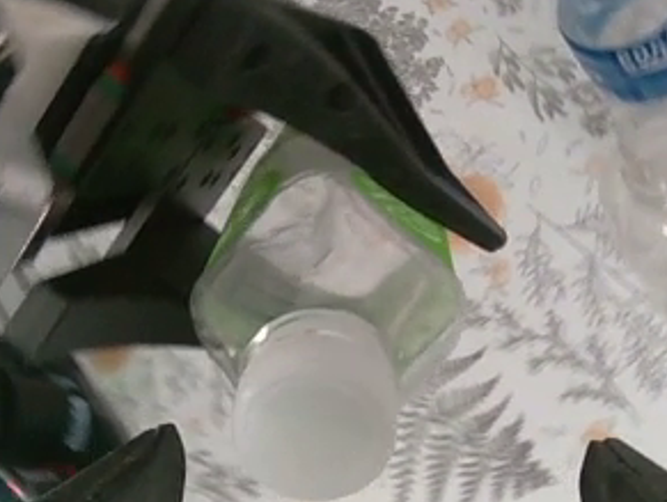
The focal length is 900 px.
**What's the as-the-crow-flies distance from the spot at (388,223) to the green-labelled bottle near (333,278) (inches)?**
Best guess: 0.8 in.

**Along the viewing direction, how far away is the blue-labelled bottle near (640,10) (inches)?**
I'd estimate 14.3 in.

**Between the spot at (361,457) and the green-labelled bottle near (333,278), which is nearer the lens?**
Should be the spot at (361,457).

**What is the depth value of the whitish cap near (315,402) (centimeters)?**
Approximately 16.9 cm.

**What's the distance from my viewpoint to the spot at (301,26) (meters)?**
About 0.209 m.

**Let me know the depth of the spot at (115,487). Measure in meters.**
0.115 m.

